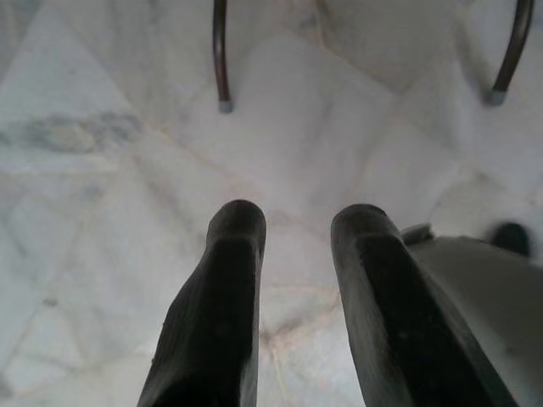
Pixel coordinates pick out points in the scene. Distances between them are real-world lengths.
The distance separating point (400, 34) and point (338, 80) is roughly 12.9 cm.
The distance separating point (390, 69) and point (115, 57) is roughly 51.5 cm.
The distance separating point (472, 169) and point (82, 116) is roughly 72.3 cm.
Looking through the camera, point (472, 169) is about 58.6 cm away.
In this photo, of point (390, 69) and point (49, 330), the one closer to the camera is point (390, 69).
